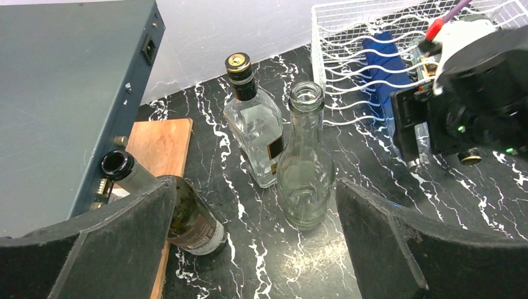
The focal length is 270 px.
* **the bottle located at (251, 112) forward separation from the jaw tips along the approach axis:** 18 cm
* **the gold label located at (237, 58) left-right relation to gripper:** left
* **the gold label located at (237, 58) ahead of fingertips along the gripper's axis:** 19 cm
